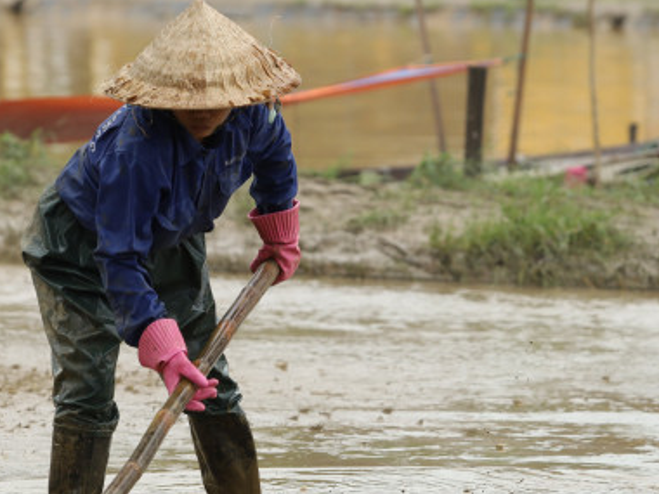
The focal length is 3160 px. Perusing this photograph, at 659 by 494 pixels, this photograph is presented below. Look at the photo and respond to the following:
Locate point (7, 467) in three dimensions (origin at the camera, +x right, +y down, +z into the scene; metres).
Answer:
(-0.94, 0.64, 9.22)

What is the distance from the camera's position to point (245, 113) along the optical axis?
7.23 meters

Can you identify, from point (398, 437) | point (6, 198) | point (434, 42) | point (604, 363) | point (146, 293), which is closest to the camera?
point (146, 293)

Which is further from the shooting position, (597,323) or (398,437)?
(597,323)

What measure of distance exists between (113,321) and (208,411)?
611 mm

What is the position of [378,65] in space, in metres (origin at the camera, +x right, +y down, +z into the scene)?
(0.54, -2.00, 34.79)

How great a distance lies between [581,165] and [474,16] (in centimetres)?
2607

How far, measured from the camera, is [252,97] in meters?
6.87

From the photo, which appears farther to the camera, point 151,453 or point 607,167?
point 607,167

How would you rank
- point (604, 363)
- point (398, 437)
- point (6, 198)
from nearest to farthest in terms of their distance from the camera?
point (398, 437) → point (604, 363) → point (6, 198)

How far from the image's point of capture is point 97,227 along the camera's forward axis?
681cm

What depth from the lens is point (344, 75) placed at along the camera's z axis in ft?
107

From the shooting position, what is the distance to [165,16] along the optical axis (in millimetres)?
45928

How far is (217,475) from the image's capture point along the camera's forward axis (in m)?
8.14

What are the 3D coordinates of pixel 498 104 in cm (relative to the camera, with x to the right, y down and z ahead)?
(152, -128, 2843)

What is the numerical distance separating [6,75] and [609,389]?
2231 cm

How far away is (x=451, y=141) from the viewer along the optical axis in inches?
938

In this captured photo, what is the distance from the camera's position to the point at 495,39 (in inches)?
1599

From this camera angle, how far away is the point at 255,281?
7683 millimetres

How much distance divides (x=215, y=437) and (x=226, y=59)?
4.78 feet

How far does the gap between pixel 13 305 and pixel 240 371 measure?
7.12ft

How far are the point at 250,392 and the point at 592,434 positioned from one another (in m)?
1.40

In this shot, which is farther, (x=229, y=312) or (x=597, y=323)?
(x=597, y=323)
